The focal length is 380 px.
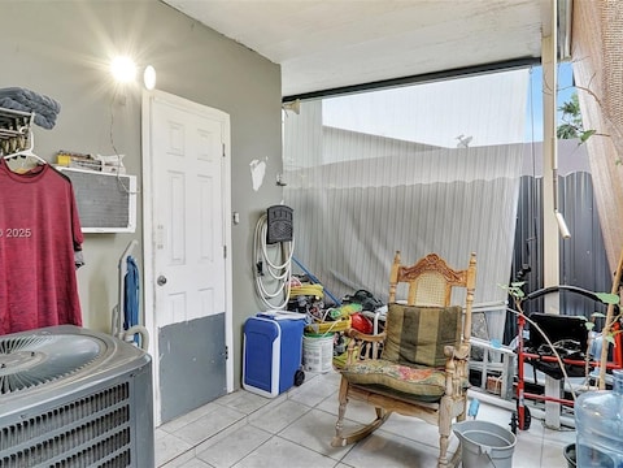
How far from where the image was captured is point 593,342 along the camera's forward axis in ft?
9.18

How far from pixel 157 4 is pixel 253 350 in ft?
8.84

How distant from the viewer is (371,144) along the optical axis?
4575 mm

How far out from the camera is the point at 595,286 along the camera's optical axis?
3.52 meters

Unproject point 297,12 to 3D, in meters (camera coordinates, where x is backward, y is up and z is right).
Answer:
(-2.83, 1.64, -0.11)

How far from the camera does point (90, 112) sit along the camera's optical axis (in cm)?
214

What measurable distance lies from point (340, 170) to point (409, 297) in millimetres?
2304

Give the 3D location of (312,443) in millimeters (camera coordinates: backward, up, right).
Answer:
(-2468, -1350, -2)

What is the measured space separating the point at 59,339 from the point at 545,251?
3442 millimetres

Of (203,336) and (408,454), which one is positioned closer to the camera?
(408,454)

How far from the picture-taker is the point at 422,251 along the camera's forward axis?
424cm

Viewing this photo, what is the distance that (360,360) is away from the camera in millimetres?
2702

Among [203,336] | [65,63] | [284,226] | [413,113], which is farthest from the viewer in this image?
[413,113]

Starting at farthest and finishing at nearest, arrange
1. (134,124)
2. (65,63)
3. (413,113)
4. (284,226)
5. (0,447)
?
1. (413,113)
2. (284,226)
3. (134,124)
4. (65,63)
5. (0,447)

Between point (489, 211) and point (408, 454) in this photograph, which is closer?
point (408, 454)

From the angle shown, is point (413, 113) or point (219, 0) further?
point (413, 113)

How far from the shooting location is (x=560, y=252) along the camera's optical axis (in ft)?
11.9

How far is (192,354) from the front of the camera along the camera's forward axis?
2.81 metres

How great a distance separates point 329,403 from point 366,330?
3.33 ft

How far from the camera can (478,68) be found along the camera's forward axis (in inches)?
161

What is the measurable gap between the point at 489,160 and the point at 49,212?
378 centimetres

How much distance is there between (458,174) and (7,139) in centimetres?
380

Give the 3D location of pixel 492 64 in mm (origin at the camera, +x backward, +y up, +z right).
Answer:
(-4036, 1717, 1818)
